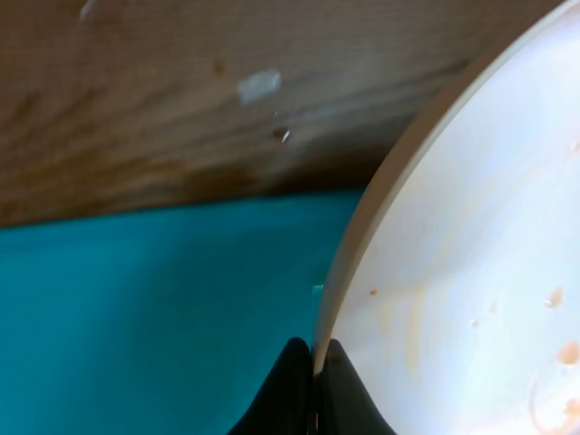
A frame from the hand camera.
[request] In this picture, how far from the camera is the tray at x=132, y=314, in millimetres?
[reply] It's roughly 248mm from the lens.
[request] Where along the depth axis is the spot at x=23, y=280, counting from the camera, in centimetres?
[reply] About 24.4cm from the camera.
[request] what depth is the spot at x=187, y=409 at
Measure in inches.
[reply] 10.0in or so.
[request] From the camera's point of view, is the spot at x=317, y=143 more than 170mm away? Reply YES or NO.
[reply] YES
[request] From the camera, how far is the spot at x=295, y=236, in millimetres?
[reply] 247mm from the camera.
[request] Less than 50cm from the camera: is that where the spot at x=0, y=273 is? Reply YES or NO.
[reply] YES
